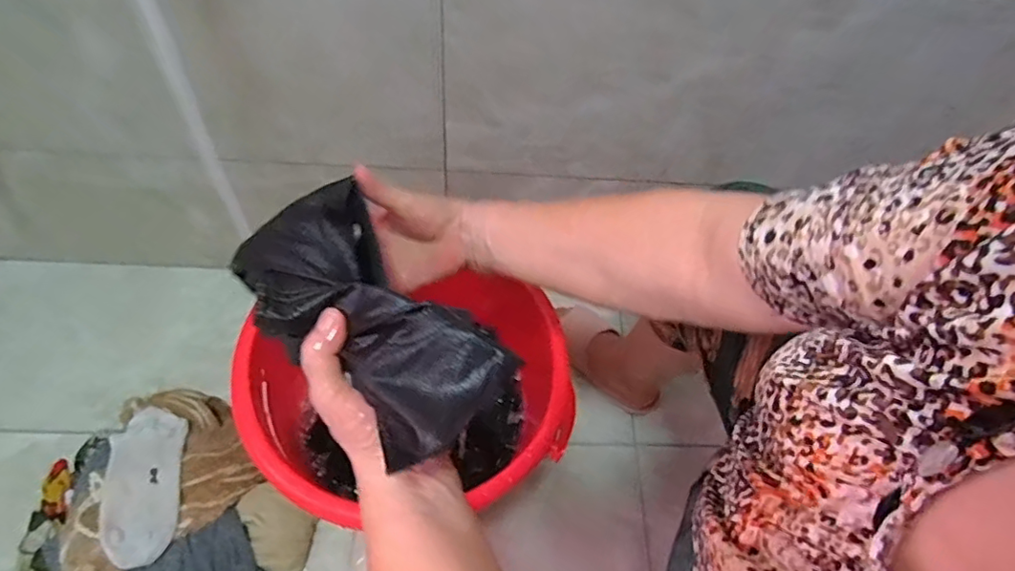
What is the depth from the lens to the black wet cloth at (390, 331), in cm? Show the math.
Edge pixels: (272, 218), (467, 430)
True size across the line of sight ≈ 19.0 cm
Size in pixels = √((467 - 272)² + (430 - 218)²) = 288 px
Focal length ≈ 560 px
Distance = focal length · true size / size in pixels = 560 · 19.0 / 288 = 36.9 cm
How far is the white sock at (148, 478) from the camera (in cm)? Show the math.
Edge pixels: (150, 406), (131, 568)
True size across the line of sight ≈ 20.6 cm
Size in pixels = √((150 - 131)² + (568 - 406)²) = 163 px
Distance = focal length · true size / size in pixels = 560 · 20.6 / 163 = 70.8 cm
